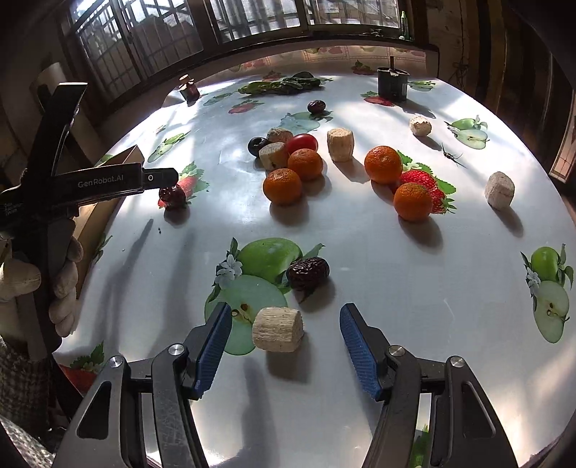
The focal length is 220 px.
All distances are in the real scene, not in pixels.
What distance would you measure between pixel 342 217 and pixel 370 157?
6.3 cm

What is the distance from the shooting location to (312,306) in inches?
5.41

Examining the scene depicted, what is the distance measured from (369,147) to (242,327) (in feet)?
0.74

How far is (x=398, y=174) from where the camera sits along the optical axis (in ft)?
0.55

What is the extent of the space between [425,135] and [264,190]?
9.20 inches

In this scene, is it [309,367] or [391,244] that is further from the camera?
[391,244]

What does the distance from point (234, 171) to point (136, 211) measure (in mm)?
146

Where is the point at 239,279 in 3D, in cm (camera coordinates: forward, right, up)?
(15.9, -3.3, -2.3)

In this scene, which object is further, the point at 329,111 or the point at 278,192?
the point at 329,111

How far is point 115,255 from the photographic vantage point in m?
0.21

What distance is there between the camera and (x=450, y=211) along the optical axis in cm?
15.4

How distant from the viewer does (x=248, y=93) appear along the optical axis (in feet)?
1.42

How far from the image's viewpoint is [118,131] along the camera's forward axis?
1.36 metres

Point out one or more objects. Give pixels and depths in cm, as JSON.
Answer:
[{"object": "worktop", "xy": [360, 252], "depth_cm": 15.2}, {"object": "pale cork-like cylinder", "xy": [277, 329], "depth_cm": 11.1}, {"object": "red tomato", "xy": [302, 142], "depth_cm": 20.9}, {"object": "dark plum", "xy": [258, 145], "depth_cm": 22.8}]

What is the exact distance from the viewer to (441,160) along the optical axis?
7.55 inches

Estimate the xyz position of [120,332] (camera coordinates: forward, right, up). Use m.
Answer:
(0.150, -0.149, -0.076)

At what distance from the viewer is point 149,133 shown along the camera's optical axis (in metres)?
0.47
